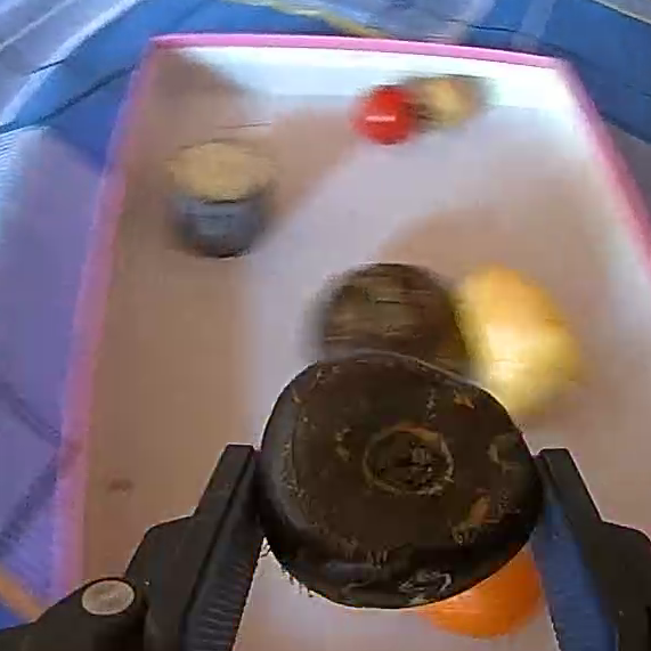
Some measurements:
> Looking at this photo, which side of the yellow fruit seen at column 520, row 335 holds the small red fruit seen at column 385, row 115, left or right?
Left
> Sweeping upward from the bottom border of the picture, would the small red fruit seen at column 385, row 115 be reached after the dark round fruit seen at column 383, row 301?
Yes
> If a box is put right beside the yellow fruit seen at column 520, row 335 on its left-hand side in the picture, is it horizontally closer to the small red fruit seen at column 385, row 115 than the yellow fruit seen at column 520, row 335 is?
Yes
> Measuring in pixels up from the bottom edge of the photo, is the yellow fruit seen at column 520, row 335 at a lesser height than the small red fruit seen at column 385, row 115?
Yes
